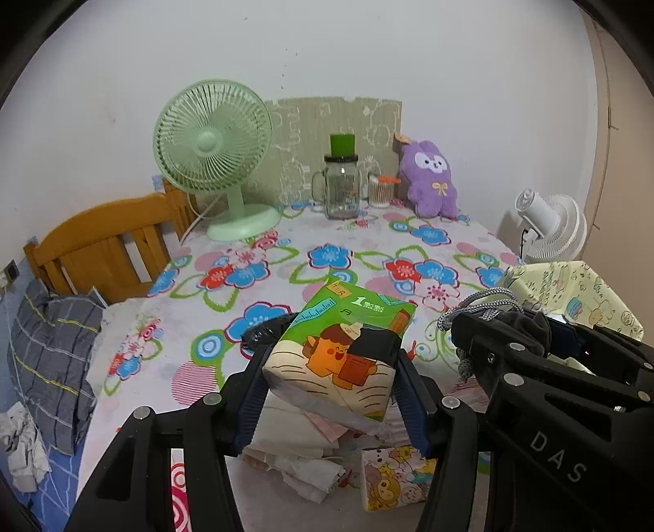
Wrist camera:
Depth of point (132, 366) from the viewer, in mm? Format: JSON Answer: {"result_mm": 232}
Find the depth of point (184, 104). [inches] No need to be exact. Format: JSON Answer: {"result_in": 11}
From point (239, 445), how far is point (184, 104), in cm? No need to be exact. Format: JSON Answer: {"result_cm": 45}
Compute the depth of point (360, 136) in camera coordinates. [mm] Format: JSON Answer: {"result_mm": 554}
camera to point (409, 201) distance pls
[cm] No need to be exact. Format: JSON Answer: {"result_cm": 62}
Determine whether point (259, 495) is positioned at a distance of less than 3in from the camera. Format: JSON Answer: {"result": false}
